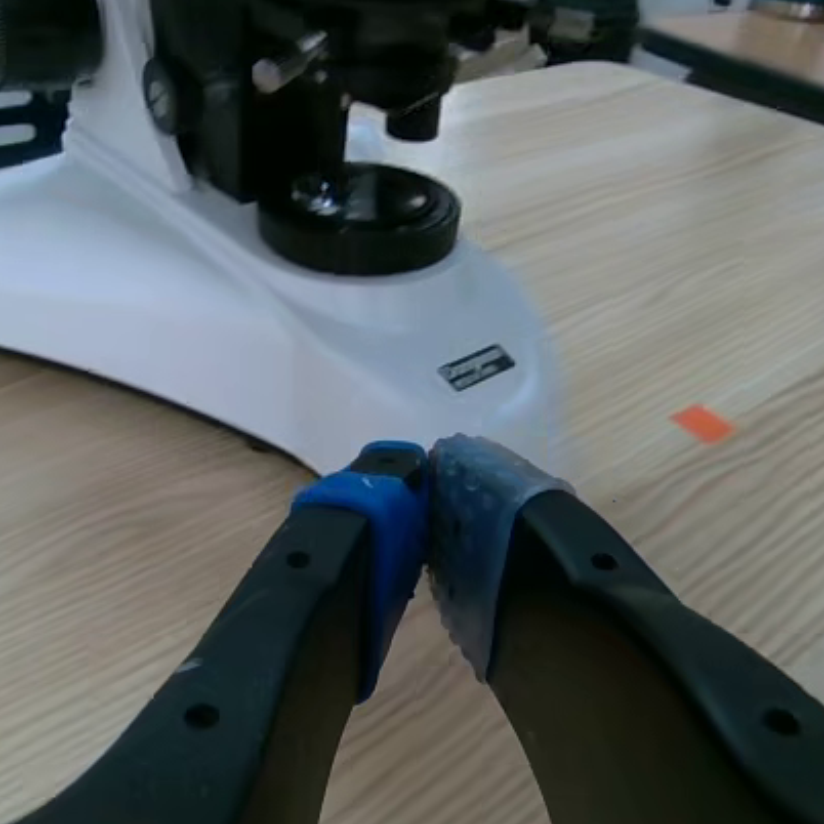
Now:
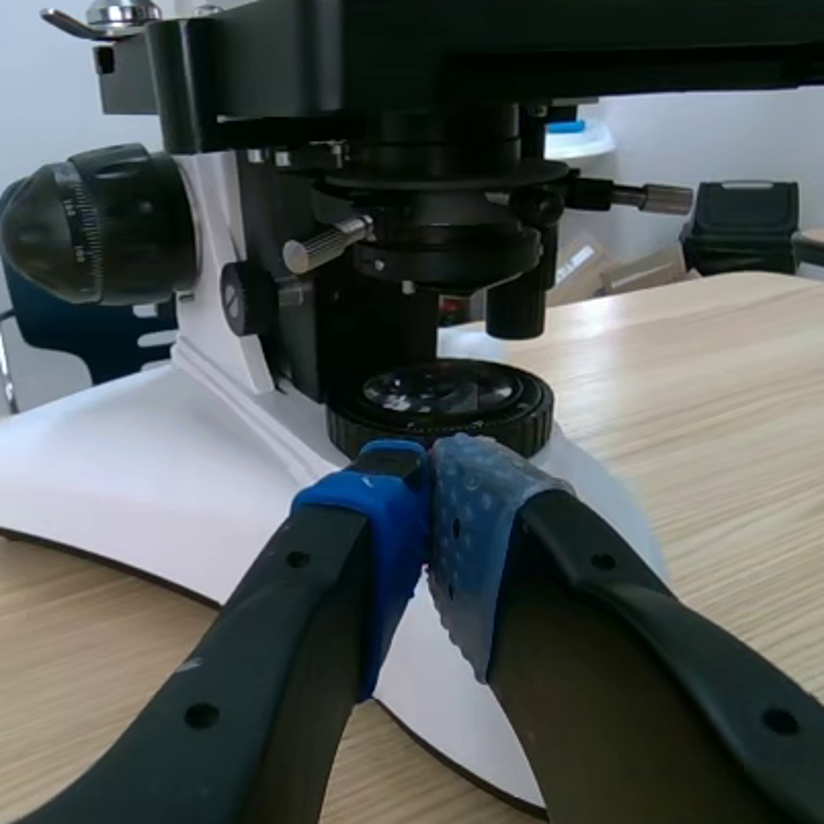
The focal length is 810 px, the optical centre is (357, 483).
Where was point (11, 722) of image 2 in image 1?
out of view
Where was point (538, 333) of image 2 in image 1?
[434, 135]
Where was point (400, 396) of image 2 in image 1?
[326, 200]
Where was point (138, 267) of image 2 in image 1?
[40, 50]
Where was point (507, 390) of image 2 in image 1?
[420, 199]
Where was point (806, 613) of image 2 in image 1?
[641, 389]
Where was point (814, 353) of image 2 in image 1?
[653, 152]
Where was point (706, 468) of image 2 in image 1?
[561, 263]
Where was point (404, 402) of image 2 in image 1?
[330, 207]
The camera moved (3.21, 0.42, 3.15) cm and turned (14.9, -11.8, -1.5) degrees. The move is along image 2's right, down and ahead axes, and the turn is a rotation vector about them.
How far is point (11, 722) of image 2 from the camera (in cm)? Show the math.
Match in image 1: out of view, so can't triangulate
Depth by eye: about 23.7 cm
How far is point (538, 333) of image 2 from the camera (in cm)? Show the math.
Match in image 1: (434, 135)
Lens distortion: small
Corrected for the turn = (434, 135) rotated by (-14.9, 11.8, 1.5) degrees = (603, 360)
Shift in x = 603 - 538 = 65 px
Pixels from centre = 603 - 357 = 246 px
Depth = (focal length * move right - pixels from centre * move ahead) / shift = (810 * 3.21 - 246 * 3.15) / 65 = (2600.1 - 774.9) / 65 = 1825.2 / 65 = 28.1 cm
